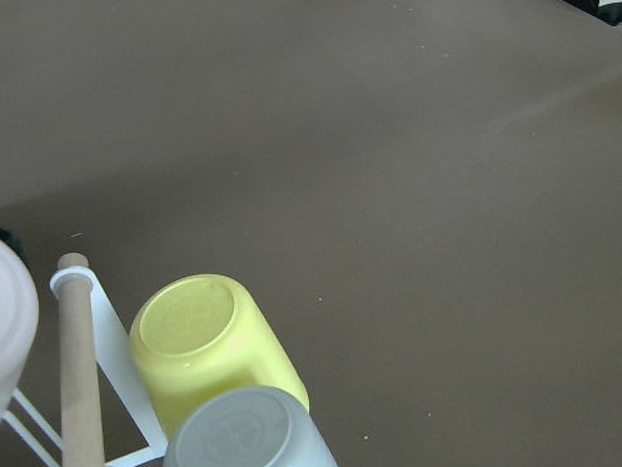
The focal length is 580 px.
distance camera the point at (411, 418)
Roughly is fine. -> 379 millimetres
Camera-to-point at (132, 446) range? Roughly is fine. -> 386 millimetres
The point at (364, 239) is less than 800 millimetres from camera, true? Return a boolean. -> true
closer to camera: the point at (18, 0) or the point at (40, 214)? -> the point at (40, 214)
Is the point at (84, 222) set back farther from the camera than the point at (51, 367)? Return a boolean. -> true
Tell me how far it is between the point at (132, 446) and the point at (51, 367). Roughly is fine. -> 105 millimetres
